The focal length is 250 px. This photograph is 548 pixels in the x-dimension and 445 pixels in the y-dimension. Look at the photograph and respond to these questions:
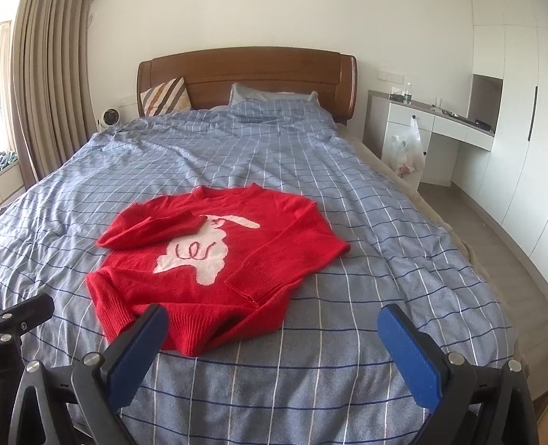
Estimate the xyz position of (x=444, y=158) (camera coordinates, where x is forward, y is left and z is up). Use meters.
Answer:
(2.086, -1.796, 0.702)

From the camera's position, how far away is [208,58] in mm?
1591

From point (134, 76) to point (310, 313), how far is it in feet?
7.910

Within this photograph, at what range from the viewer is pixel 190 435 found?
19.6 centimetres

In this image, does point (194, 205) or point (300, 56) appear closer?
point (194, 205)

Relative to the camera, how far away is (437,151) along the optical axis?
2.058 m

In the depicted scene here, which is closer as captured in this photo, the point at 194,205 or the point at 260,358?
the point at 260,358

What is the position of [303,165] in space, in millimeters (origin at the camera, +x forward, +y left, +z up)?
(794, -97, 186)

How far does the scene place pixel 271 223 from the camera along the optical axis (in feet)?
1.601

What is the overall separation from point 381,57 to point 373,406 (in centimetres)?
231.6

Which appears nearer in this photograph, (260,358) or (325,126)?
(260,358)

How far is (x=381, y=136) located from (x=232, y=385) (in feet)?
6.042

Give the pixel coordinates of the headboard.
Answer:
(249, 76)

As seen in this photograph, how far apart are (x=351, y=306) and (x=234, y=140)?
3.123ft

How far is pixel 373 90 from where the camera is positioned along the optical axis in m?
1.799

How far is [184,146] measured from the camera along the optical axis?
0.995m

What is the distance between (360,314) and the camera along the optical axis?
315 mm

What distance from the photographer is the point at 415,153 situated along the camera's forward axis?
154.9 cm
